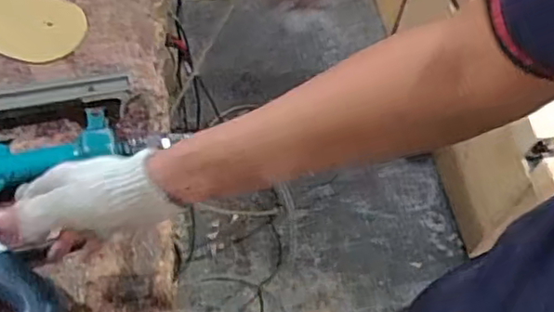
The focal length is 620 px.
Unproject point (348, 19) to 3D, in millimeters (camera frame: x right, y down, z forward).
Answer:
(213, -408, 1837)

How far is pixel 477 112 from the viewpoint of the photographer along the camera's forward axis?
429mm

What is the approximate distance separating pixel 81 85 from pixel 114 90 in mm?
40

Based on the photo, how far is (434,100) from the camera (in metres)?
0.43

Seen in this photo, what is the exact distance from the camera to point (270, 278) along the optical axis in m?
1.38

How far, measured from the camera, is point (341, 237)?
1467 millimetres

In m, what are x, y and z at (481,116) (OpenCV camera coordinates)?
(0.143, -0.028, 0.431)

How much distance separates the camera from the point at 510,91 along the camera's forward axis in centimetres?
41.4

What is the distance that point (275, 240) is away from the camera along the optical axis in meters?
1.43

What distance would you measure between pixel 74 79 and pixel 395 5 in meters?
1.30

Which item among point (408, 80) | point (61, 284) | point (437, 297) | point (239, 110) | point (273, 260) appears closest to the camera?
point (408, 80)

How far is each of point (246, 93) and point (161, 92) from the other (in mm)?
902

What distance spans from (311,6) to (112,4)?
3.681 ft

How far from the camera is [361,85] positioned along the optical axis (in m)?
0.43

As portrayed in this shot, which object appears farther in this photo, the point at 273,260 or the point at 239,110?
the point at 239,110

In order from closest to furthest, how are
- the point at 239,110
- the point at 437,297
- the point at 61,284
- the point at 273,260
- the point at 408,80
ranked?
the point at 408,80 → the point at 437,297 → the point at 61,284 → the point at 273,260 → the point at 239,110

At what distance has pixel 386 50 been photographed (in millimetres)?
427

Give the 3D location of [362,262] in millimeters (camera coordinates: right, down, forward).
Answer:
(201, 249, 1450)

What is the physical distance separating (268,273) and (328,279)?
0.463 feet

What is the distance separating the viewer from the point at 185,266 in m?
1.39

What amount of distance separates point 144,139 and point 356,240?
35.37 inches

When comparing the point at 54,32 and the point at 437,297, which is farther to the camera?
the point at 54,32

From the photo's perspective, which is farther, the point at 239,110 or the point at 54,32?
the point at 239,110
